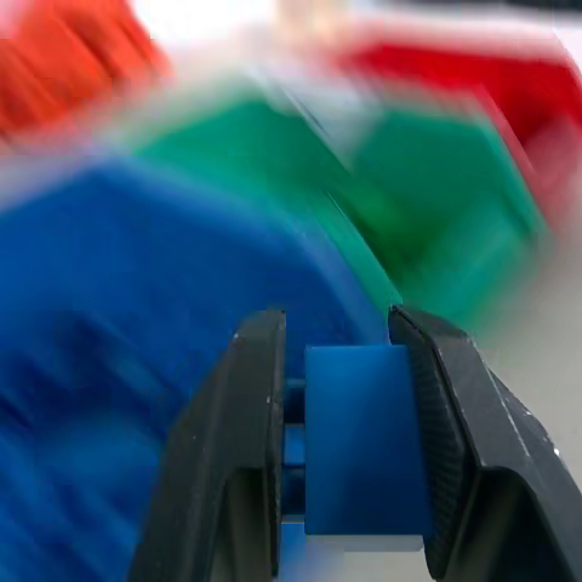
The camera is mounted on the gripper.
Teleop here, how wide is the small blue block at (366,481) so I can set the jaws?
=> 0.017 m
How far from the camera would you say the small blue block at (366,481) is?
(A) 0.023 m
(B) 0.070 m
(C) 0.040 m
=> (B)
